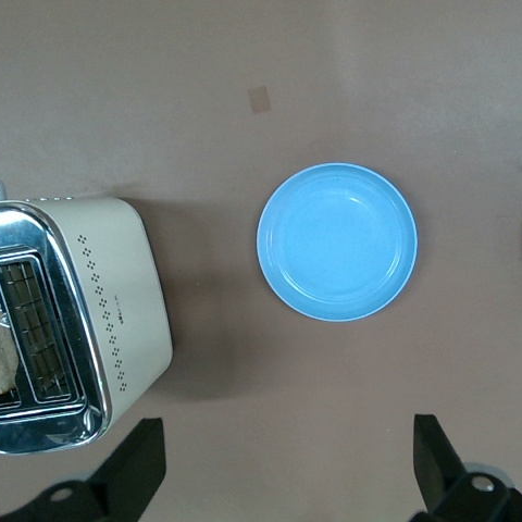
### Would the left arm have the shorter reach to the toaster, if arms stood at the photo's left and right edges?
yes

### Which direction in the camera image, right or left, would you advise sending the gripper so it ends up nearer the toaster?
left

